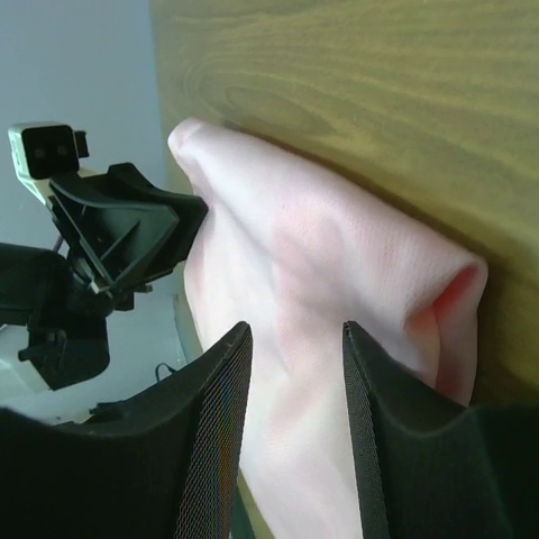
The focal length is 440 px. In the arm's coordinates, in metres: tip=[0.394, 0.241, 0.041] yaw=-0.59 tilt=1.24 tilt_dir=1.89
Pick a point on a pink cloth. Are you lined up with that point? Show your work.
Pink cloth: pixel (310, 248)
Going straight down, the gripper lands at: (339, 322)
Error right in the image ≈ -0.012 m
Error up in the image ≈ 0.025 m
Image right, in the arm's axes = (cos(yaw), sin(yaw)) = (cos(-0.59), sin(-0.59)) = (0.831, -0.556)
Image up, in the arm's axes = (-sin(yaw), cos(yaw)) = (0.556, 0.831)
Move = error right × image right + error up × image up = -0.012 × (0.831, -0.556) + 0.025 × (0.556, 0.831) = (0.004, 0.027) m
Goal = tip + move = (0.394, 0.241) + (0.004, 0.027) = (0.398, 0.268) m
Distance to move = √(0.004² + 0.027²) = 0.027 m
Lined up (within 0.02 m)? 0.027 ≥ 0.02, so no
